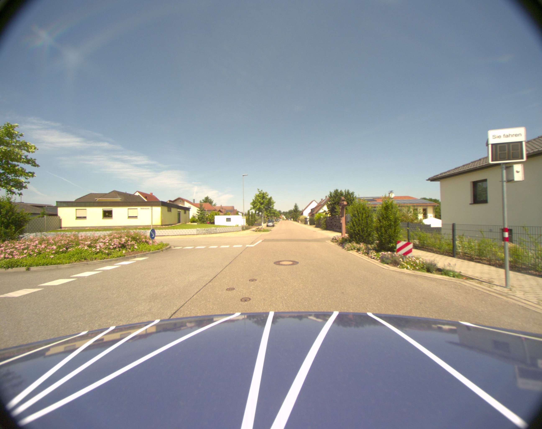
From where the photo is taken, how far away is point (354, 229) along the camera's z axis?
31.2 feet

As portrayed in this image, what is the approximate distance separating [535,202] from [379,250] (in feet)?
27.0

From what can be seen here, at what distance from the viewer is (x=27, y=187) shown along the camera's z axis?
11.5 m

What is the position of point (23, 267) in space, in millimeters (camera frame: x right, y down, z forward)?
(-8649, 1763, 6617)

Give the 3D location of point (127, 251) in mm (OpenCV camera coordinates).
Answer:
(-7006, 1685, 9209)

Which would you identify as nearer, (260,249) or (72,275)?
(72,275)

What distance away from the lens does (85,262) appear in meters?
7.50

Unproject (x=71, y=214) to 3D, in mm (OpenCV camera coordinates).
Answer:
(-25639, -265, 24352)

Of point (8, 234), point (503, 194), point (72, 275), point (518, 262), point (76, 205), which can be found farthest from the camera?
point (76, 205)

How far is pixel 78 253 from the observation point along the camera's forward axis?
767 cm

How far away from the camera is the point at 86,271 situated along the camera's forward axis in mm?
6871

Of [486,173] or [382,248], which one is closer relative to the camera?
[382,248]

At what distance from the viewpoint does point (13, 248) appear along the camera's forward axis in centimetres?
784

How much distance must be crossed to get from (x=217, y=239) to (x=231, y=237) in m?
2.69

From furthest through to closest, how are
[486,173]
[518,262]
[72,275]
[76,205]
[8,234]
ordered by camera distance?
[76,205], [486,173], [8,234], [72,275], [518,262]

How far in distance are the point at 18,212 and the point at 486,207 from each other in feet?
82.7

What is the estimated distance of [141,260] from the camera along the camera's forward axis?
8.44 metres

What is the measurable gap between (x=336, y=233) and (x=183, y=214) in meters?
28.6

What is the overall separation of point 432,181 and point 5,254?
23.6m

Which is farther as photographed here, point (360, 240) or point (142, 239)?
point (142, 239)

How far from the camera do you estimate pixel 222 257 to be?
8518 mm

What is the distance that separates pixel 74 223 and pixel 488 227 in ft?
131

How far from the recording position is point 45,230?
72.8 ft
